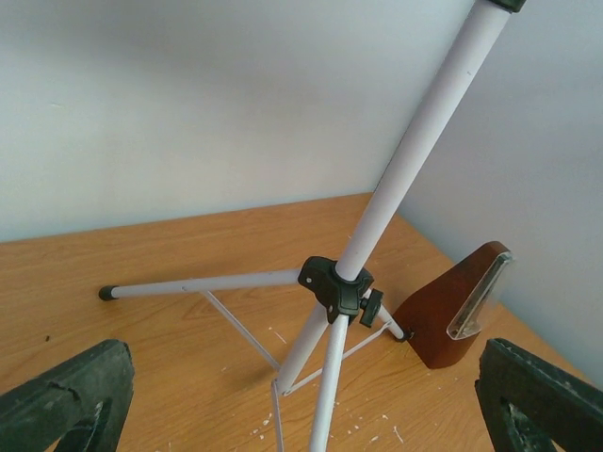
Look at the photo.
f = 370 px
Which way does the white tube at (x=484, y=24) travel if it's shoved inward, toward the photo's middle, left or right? left
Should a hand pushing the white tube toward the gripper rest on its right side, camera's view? yes
